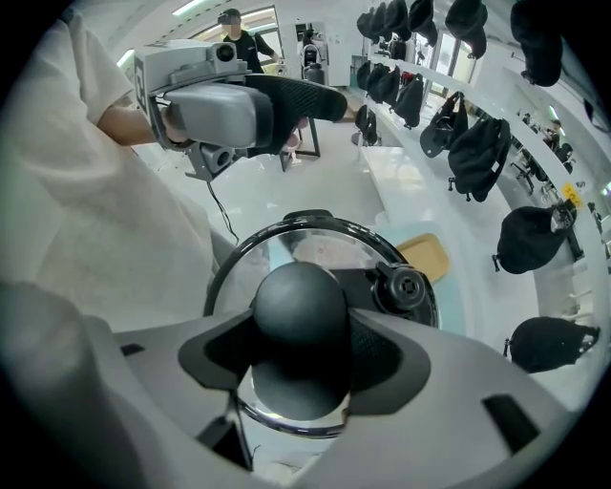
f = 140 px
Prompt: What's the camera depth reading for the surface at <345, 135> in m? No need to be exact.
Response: 1.76 meters.

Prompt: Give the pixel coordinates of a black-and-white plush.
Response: Not in the image.

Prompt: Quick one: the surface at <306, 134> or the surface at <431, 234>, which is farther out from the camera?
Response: The surface at <306, 134>.

